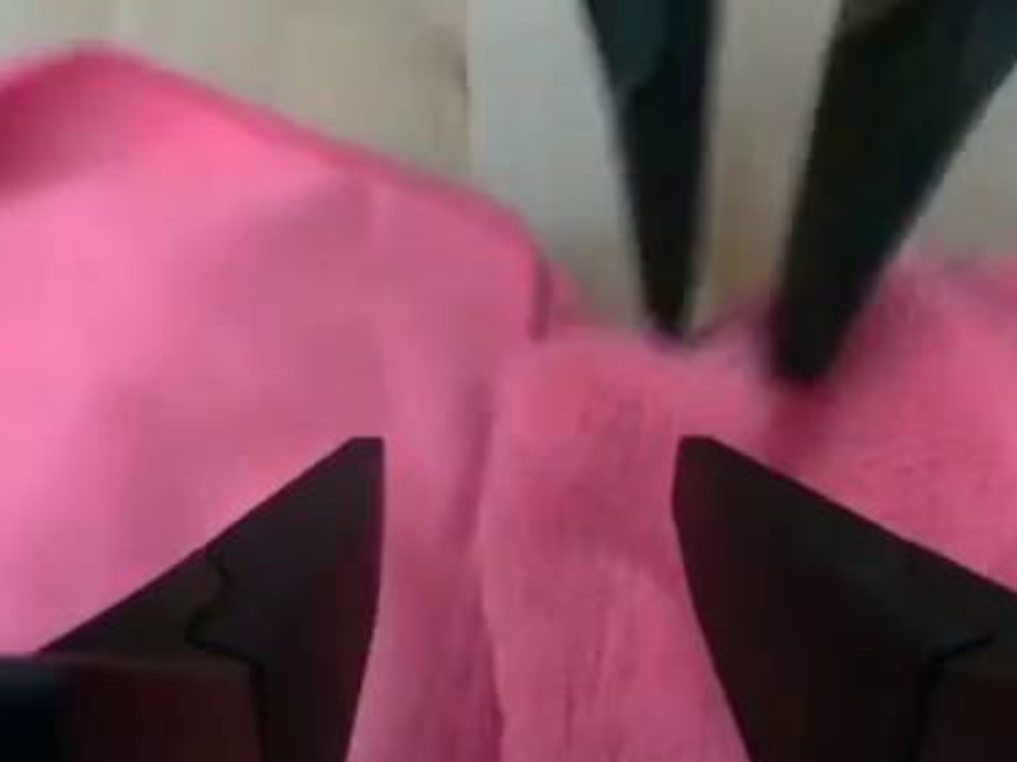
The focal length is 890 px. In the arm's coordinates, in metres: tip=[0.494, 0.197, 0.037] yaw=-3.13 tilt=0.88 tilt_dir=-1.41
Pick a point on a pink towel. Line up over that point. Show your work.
Pink towel: pixel (71, 291)
Where the gripper would land: (566, 548)
Offset right in the image ≈ -0.093 m
Offset up in the image ≈ 0.052 m
Image right, in the arm's axes = (cos(yaw), sin(yaw)) = (cos(-3.13), sin(-3.13)) = (-1.000, -0.012)
Image up, in the arm's axes = (-sin(yaw), cos(yaw)) = (0.012, -1.000)
Move = offset right · image right + offset up · image up = -0.093 · (-1.000, -0.012) + 0.052 · (0.012, -1.000) = (0.094, -0.051) m
Target = tip + move = (0.494, 0.197) + (0.094, -0.051) = (0.588, 0.146) m
Length of the move = √(0.094² + (-0.051)²) = 0.107 m
Already lined up (within 0.02 m)? 0.107 ≥ 0.02, so no
